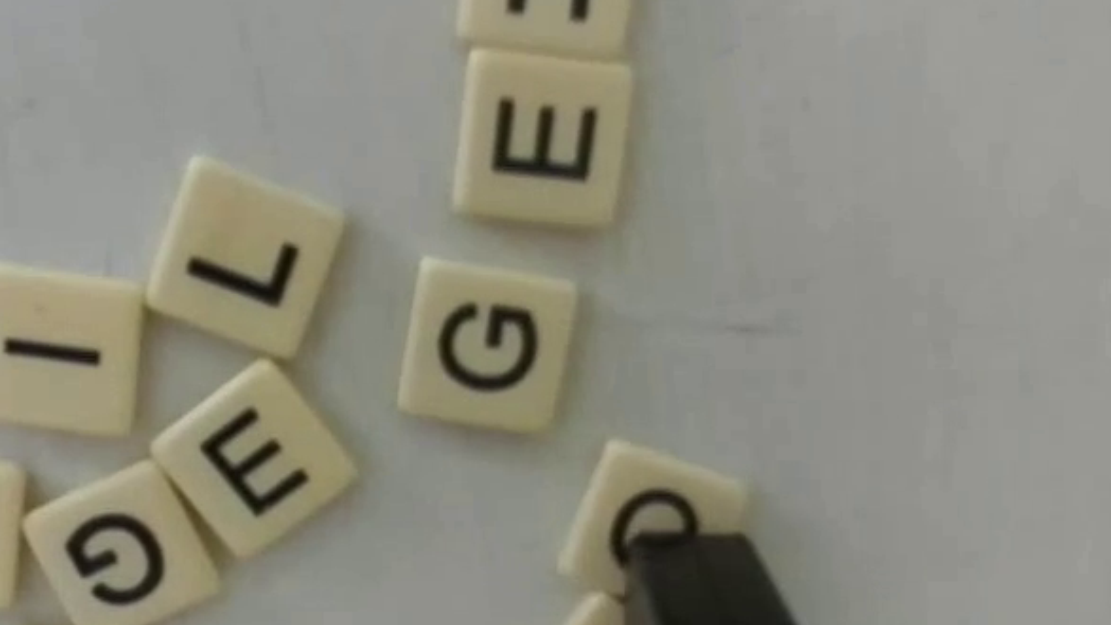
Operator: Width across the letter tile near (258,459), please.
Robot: 20mm.
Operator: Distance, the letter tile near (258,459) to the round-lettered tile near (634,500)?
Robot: 48mm.
